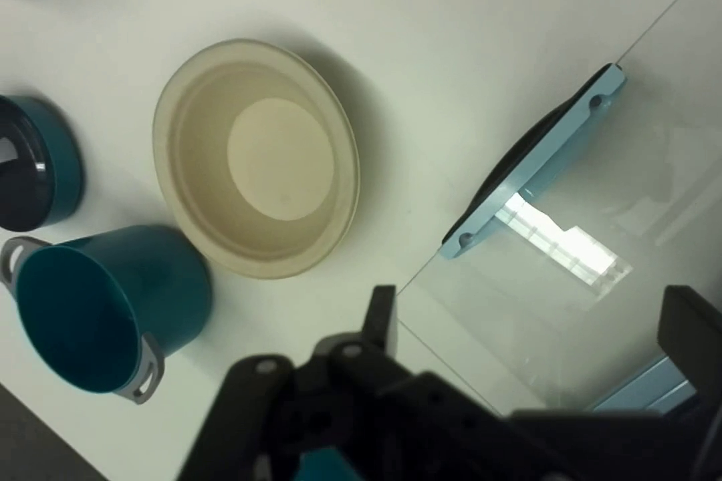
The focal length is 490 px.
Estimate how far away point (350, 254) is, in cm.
36.4
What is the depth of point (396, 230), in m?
0.35
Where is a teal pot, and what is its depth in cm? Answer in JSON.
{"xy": [100, 307], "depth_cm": 41.9}
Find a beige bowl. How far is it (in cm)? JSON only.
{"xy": [258, 160], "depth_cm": 36.6}
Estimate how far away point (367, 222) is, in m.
0.35
